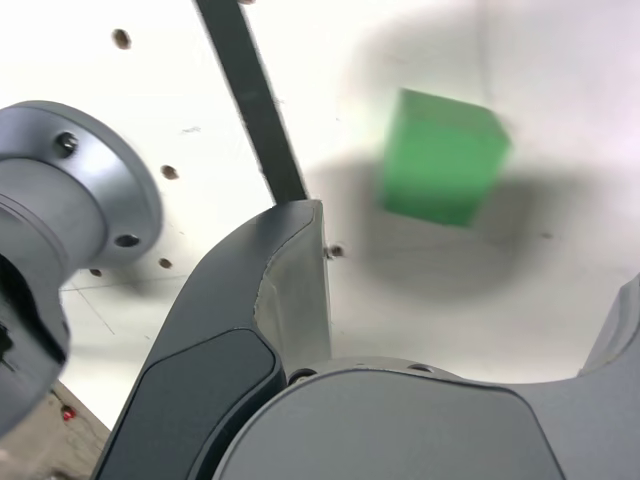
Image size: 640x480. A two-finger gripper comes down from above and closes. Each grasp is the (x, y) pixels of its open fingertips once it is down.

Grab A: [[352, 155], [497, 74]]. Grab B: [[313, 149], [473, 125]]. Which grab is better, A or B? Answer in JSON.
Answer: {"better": "A", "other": "finger_hits_object"}

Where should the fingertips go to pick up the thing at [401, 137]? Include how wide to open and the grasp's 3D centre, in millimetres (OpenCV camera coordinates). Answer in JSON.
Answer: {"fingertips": [[422, 228], [464, 41]], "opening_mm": 87, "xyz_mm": [55, -41, 173]}

